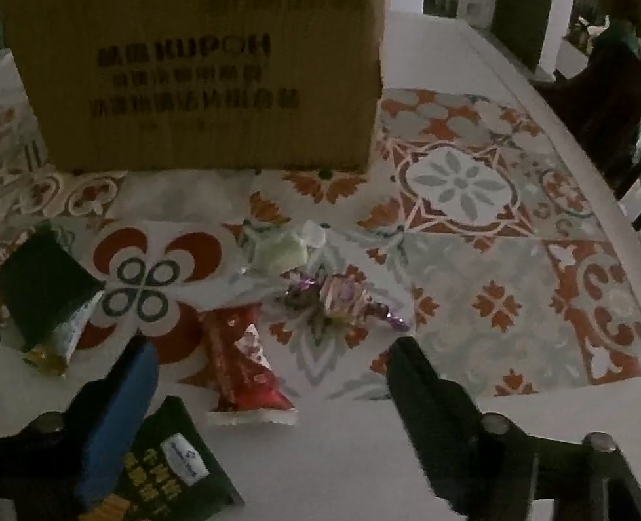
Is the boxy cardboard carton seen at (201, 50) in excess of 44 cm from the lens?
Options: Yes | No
No

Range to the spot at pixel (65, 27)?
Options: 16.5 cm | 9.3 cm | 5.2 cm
16.5 cm

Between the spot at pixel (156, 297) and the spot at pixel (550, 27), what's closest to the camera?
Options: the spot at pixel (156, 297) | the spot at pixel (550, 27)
the spot at pixel (156, 297)

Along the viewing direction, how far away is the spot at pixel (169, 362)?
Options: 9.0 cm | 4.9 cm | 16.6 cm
16.6 cm

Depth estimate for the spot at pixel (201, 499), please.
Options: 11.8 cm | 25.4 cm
11.8 cm

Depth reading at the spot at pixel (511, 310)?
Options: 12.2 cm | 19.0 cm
19.0 cm

